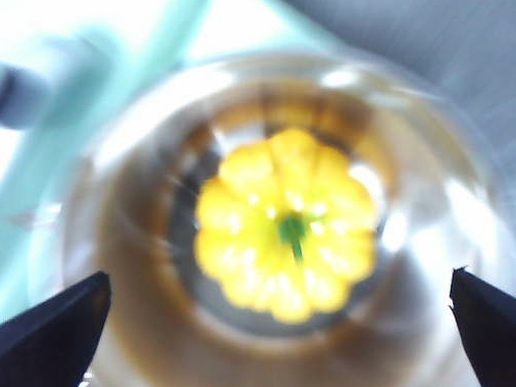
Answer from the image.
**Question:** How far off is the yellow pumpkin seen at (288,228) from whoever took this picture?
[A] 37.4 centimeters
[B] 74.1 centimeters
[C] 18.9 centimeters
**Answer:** [C] 18.9 centimeters

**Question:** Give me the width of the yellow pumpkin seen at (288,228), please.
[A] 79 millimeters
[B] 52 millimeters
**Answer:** [A] 79 millimeters

